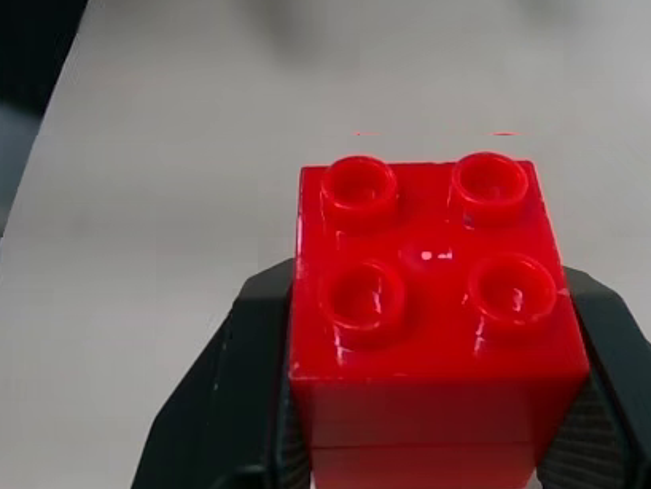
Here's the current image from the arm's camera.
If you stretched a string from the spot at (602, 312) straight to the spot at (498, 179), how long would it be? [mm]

Around 20 mm

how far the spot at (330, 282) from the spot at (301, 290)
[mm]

Around 5 mm

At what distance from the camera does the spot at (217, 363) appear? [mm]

Around 70 mm

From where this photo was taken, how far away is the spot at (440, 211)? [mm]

Around 77 mm

